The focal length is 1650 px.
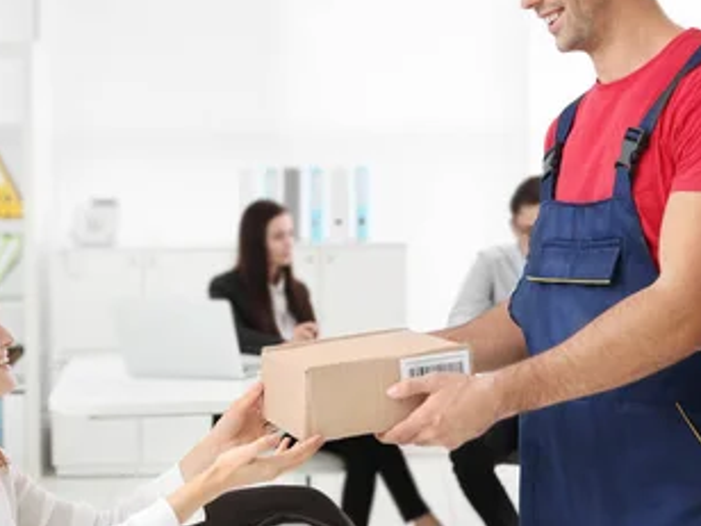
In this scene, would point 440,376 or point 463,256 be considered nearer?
point 440,376

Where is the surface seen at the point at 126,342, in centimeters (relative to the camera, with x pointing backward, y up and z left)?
(-467, -23, 64)

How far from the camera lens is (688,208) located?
229cm

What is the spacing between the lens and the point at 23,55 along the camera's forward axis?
22.6ft

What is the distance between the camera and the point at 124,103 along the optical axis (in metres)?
7.49

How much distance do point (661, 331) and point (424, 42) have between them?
5.42 metres

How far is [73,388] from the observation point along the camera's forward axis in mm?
4553

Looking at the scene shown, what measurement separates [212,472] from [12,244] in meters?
4.83

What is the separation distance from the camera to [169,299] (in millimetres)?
4648

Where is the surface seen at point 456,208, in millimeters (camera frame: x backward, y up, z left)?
(-7660, 252, -487)

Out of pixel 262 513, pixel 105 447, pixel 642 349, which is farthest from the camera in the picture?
pixel 105 447

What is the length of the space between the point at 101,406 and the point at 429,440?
211cm

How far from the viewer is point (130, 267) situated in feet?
23.2

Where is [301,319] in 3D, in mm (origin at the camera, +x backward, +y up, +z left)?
(-5886, -203, 175)

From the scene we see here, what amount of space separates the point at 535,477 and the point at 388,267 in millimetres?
4629

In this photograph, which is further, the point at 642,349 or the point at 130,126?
the point at 130,126

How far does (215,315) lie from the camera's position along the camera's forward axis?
15.1 feet

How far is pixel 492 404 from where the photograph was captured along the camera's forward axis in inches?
91.0

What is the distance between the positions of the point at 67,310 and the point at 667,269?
199 inches

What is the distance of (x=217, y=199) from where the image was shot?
7.60 metres

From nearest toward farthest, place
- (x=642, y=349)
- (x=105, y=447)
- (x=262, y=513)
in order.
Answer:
1. (x=642, y=349)
2. (x=262, y=513)
3. (x=105, y=447)

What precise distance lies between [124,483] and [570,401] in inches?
184

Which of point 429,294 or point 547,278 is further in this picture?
point 429,294
